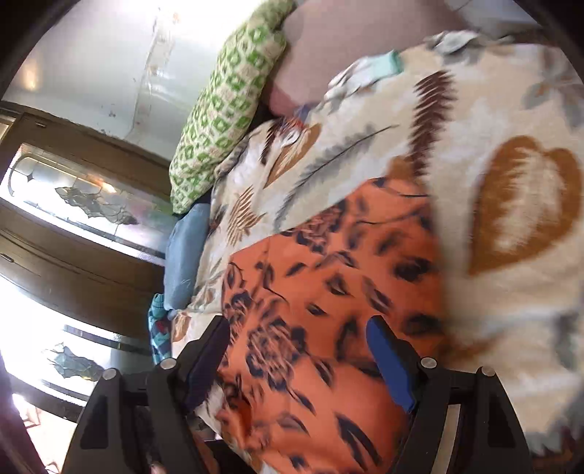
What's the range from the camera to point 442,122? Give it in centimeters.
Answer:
about 16.8 cm
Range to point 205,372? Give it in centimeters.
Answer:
about 7.6 cm
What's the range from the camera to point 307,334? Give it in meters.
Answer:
about 0.151 m
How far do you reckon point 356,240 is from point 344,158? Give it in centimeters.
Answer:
about 17.2 cm
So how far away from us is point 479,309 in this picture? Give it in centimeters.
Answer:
about 10.1 cm
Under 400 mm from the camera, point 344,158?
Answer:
yes
